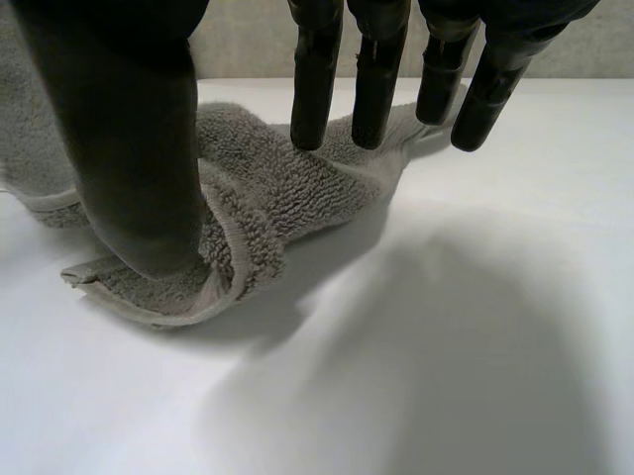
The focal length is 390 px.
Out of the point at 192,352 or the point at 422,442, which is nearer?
the point at 422,442

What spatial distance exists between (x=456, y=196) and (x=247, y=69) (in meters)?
0.823

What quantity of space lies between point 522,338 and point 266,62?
0.890 metres

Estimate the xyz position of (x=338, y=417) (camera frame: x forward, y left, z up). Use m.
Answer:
(0.129, -0.008, -0.061)

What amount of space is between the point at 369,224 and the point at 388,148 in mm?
87

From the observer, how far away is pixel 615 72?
593 millimetres

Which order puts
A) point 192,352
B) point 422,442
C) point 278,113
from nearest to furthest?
point 422,442
point 192,352
point 278,113

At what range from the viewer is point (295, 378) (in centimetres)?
14.2

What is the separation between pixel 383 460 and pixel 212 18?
3.373 ft

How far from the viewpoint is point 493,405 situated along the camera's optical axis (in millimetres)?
128

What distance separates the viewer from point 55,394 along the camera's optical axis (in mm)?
144

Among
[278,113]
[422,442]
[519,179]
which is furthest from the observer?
[278,113]

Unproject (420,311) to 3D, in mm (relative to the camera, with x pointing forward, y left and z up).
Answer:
(166, -46, -33)

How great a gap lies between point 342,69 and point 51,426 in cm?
80.9

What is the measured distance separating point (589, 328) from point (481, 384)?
5.4 centimetres

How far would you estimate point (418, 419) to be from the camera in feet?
0.415

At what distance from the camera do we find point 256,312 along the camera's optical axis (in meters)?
0.173

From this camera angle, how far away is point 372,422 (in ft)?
0.416

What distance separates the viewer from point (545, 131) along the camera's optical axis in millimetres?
353

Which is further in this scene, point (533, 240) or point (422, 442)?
point (533, 240)

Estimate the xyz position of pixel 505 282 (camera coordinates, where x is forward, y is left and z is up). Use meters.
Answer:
(0.176, -0.087, -0.022)

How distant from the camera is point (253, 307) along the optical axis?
0.576ft

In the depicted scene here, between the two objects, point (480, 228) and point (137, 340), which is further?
point (480, 228)
